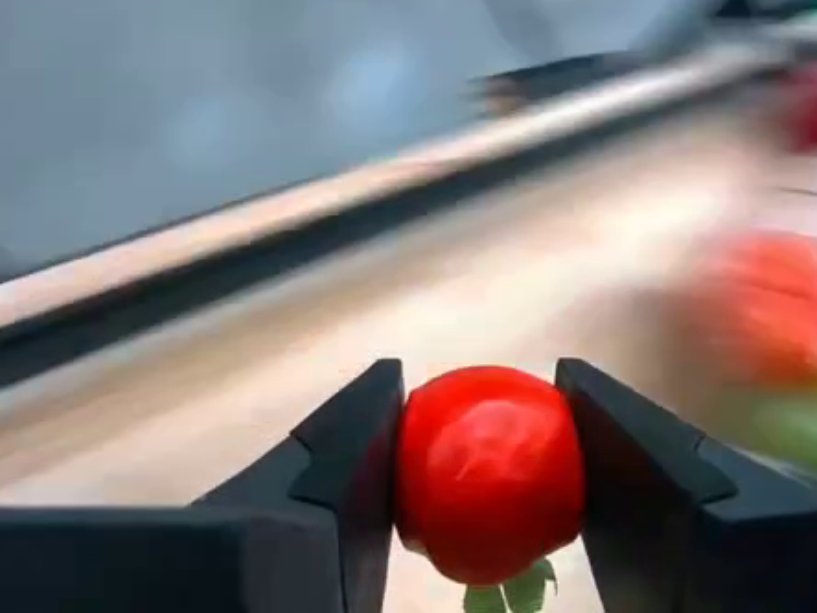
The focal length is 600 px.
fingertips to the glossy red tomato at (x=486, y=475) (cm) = 2.9
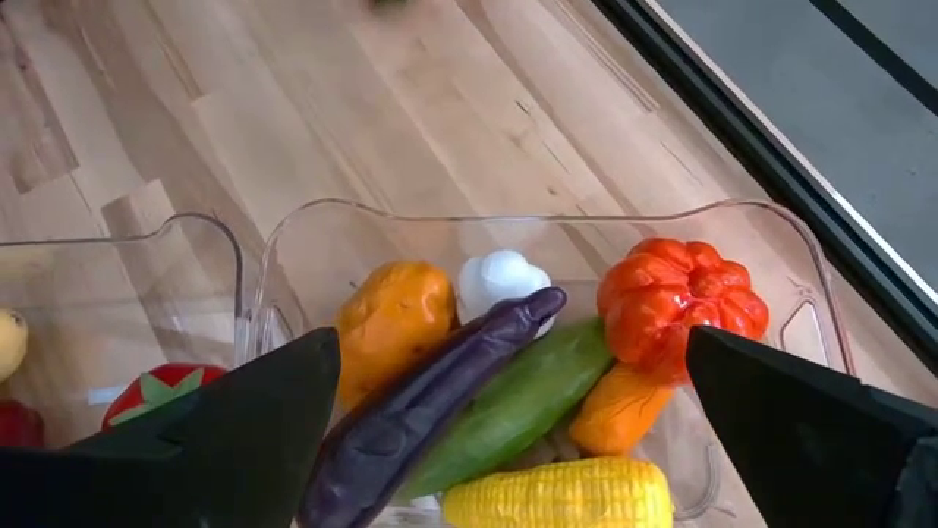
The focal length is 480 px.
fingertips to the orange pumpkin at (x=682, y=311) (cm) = 14.5
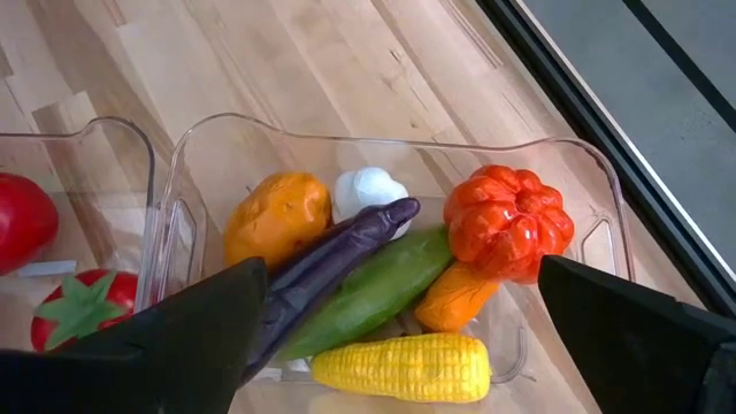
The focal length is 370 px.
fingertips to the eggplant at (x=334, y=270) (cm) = 12.0
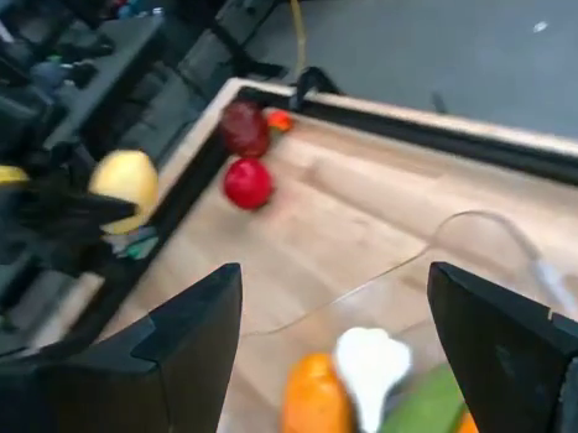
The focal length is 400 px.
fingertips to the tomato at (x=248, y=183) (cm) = 43.9
